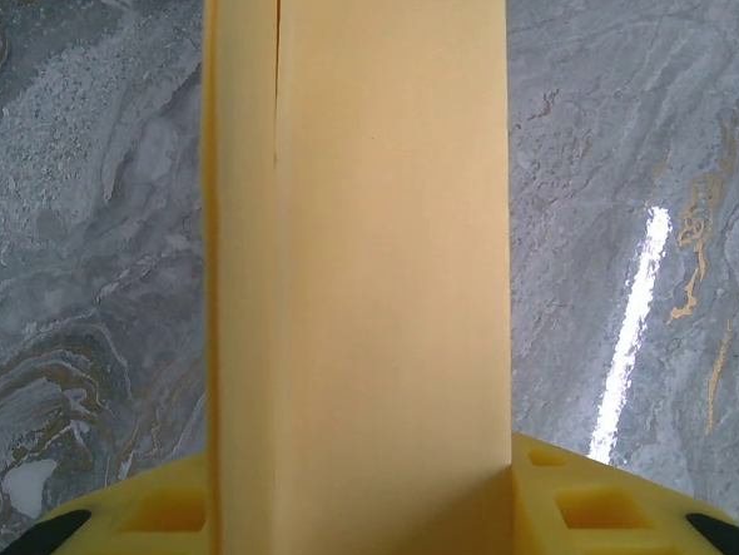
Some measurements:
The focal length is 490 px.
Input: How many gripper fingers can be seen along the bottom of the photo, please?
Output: Two gripper fingers are visible, one on each side.
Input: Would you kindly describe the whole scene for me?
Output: A plain, tan, cardboard-like object stretches from the top to the bottom of the view, between the two yellow fingers of a gripper. Behind it is a glossy, marbled surface with a bright streak of reflected light on the right.
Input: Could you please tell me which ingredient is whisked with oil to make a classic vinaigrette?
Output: Vinegar
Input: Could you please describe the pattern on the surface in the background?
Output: It has a marbled pattern of swirling grey tones with some tan or golden veins.
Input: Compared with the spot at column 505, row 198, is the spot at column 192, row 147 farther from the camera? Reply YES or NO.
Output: YES.
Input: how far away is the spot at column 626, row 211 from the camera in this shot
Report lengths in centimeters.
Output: 17.7
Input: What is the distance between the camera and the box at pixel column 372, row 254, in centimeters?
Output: 7.3
